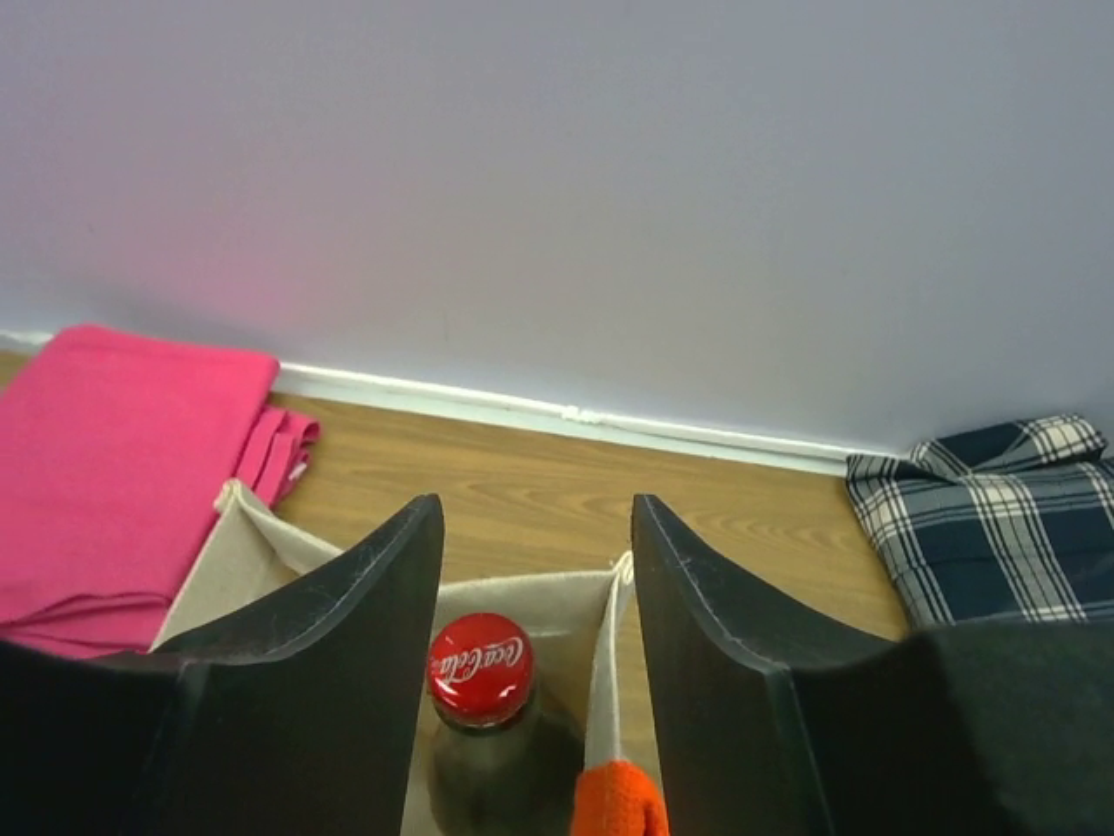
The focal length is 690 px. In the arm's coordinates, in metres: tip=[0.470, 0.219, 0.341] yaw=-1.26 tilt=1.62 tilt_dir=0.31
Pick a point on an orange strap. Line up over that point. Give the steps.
Orange strap: at (620, 802)
Spot straight below the gripper: below the image
Offset right in the image ≈ 0.019 m
Offset up in the image ≈ -0.042 m (measured parallel to the ground, though from here the point appears above the landing spot)
Image right, in the arm's axes = (cos(yaw), sin(yaw)) = (cos(-1.26), sin(-1.26)) = (0.306, -0.952)
Image up, in the arm's axes = (-sin(yaw), cos(yaw)) = (0.952, 0.306)
Move = offset right × image right + offset up × image up = 0.019 × (0.306, -0.952) + (-0.042) × (0.952, 0.306) = (-0.034, -0.031) m
New position = tip + move = (0.470, 0.219) + (-0.034, -0.031) = (0.436, 0.188) m
Length of the move = √((-0.034)² + (-0.031)²) = 0.046 m
Lined up already (within 0.02 m)? 0.046 ≥ 0.02, so no
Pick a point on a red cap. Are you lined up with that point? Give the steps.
Red cap: at (481, 657)
Spot straight below the gripper: below the image
Offset right in the image ≈ -0.014 m
Offset up in the image ≈ -0.015 m (measured parallel to the ground, though from here the point appears above the landing spot)
Image right, in the arm's axes = (cos(yaw), sin(yaw)) = (cos(-1.26), sin(-1.26)) = (0.306, -0.952)
Image up, in the arm's axes = (-sin(yaw), cos(yaw)) = (0.952, 0.306)
Move = offset right × image right + offset up × image up = -0.014 × (0.306, -0.952) + (-0.015) × (0.952, 0.306) = (-0.019, 0.009) m
New position = tip + move = (0.470, 0.219) + (-0.019, 0.009) = (0.451, 0.228) m
Length of the move = √((-0.019)² + 0.009²) = 0.021 m
Lined up (within 0.02 m)? 0.021 ≥ 0.02, so no
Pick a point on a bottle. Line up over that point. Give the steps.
Bottle: at (509, 749)
Spot straight below the gripper: below the image
Offset right in the image ≈ -0.010 m
Offset up in the image ≈ -0.026 m (measured parallel to the ground, though from here the point appears above the landing spot)
Image right, in the arm's axes = (cos(yaw), sin(yaw)) = (cos(-1.26), sin(-1.26)) = (0.306, -0.952)
Image up, in the arm's axes = (-sin(yaw), cos(yaw)) = (0.952, 0.306)
Move = offset right × image right + offset up × image up = -0.010 × (0.306, -0.952) + (-0.026) × (0.952, 0.306) = (-0.028, 0.002) m
New position = tip + move = (0.470, 0.219) + (-0.028, 0.002) = (0.442, 0.221) m
Length of the move = √((-0.028)² + 0.002²) = 0.028 m
Lined up already (within 0.02 m)? 0.028 ≥ 0.02, so no
